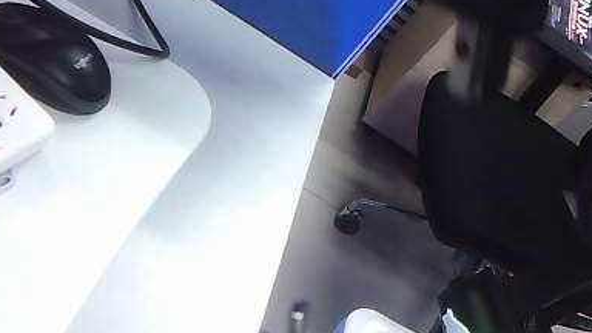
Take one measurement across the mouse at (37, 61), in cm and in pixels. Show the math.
Actual span ≈ 5.6 cm
Edge pixels: (18, 81), (72, 26)
Span in pixels = sqrt((72 - 18)^2 + (81 - 26)^2) = 77 px
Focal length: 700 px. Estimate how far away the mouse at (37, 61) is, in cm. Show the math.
Distance from the camera = focal length * actual span / span in pixels = 700 * 5.6 / 77 = 50.9 cm
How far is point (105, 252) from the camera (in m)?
0.461
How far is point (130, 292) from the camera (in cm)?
51.4
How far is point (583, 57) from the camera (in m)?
1.654
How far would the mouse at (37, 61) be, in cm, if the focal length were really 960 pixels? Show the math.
Distance from the camera = focal length * actual span / span in pixels = 960 * 5.6 / 77 = 69.8 cm
